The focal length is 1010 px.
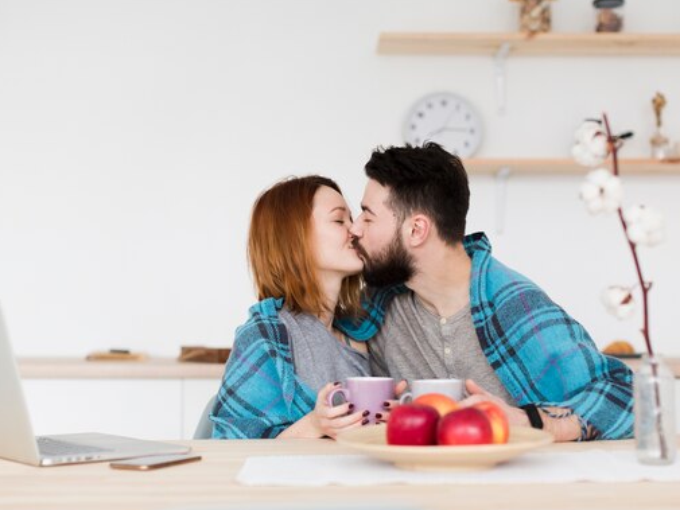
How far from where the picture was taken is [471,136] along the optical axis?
3545 mm

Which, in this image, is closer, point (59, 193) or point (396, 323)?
point (396, 323)

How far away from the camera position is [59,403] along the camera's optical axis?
3031mm

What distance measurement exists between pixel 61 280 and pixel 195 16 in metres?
1.04

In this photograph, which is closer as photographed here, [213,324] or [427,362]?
[427,362]

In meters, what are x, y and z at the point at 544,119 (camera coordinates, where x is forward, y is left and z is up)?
(3.60, -0.73, 0.48)

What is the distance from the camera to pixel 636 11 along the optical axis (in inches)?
143

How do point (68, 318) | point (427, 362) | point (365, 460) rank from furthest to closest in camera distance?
1. point (68, 318)
2. point (427, 362)
3. point (365, 460)

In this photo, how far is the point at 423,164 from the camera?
2318 mm

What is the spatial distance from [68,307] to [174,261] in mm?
398

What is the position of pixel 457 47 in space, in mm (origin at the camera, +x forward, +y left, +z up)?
(3496, -405, 717)

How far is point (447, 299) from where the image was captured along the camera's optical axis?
2260 mm

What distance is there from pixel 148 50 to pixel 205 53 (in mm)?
198

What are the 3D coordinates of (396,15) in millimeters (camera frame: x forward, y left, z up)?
(3593, -201, 851)

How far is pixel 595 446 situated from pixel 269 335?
735 millimetres

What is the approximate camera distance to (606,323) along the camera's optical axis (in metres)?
3.55

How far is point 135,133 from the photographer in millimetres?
3555

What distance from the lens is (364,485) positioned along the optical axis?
1253mm

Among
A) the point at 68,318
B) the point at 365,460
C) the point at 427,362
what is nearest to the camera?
the point at 365,460

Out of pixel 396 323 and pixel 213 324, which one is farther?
pixel 213 324

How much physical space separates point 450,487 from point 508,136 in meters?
2.52

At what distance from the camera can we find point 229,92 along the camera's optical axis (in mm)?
3572

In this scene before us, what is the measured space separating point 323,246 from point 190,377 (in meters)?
0.95
